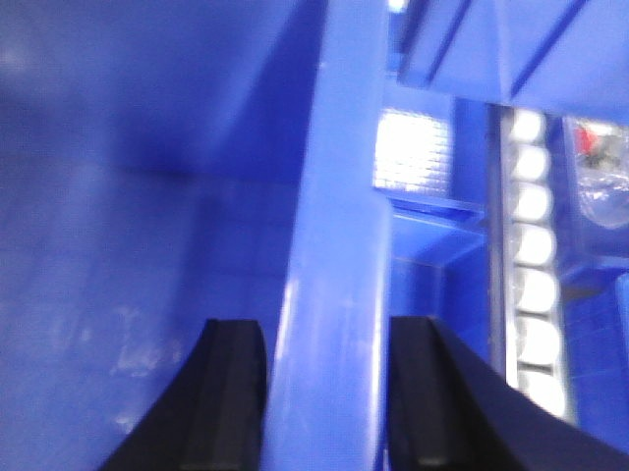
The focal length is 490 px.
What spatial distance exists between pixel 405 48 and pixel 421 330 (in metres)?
0.292

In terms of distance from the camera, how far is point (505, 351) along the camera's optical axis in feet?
1.028

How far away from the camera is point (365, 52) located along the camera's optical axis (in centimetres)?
15.1

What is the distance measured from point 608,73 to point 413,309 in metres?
0.581

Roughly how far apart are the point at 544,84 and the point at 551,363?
0.195 m

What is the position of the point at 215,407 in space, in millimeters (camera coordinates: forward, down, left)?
(85, 33, 17)

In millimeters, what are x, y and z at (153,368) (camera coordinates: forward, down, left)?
(257, 79, 82)

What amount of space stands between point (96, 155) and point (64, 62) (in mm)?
81

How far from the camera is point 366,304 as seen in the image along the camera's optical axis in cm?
11.2

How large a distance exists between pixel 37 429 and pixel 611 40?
40.1 cm

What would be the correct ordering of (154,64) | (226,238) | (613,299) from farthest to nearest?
(613,299) > (226,238) > (154,64)

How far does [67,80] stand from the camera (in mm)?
244

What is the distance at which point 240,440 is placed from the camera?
0.258 ft

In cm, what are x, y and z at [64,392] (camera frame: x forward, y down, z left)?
(25.4, 9.0, 12.7)

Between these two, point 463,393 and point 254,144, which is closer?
point 463,393

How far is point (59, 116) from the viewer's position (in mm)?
272

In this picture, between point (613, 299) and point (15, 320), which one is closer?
point (15, 320)

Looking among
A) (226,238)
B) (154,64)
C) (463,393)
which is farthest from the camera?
(226,238)

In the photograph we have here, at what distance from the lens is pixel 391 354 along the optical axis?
0.343 feet

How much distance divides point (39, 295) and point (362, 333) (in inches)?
9.23

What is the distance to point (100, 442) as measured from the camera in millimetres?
244

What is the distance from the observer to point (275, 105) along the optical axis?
24.5 cm
